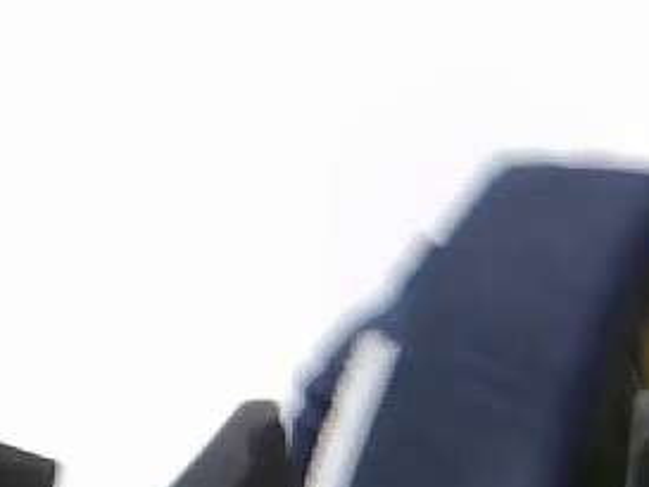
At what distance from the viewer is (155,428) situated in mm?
420

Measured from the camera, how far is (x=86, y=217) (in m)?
0.442

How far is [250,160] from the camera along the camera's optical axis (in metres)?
0.401

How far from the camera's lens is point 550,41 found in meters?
0.342

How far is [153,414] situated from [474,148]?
153mm

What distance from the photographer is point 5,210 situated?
465 mm

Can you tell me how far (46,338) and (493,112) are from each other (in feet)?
0.649

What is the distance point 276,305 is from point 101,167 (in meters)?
0.094

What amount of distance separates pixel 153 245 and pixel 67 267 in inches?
1.64

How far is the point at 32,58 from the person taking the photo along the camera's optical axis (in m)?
0.462

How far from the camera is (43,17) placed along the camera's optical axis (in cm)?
46.0

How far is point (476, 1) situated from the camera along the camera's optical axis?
0.356 m

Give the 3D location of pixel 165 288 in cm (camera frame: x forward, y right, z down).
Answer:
(42.0, -5.5, 1.6)

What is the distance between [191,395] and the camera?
0.411 meters

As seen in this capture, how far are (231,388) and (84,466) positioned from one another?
0.240 ft

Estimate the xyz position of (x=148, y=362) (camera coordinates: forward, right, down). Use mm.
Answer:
(423, -61, 42)

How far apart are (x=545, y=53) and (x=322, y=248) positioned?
9.7 cm

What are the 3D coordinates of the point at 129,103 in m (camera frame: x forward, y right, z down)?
(0.433, -0.070, -0.051)
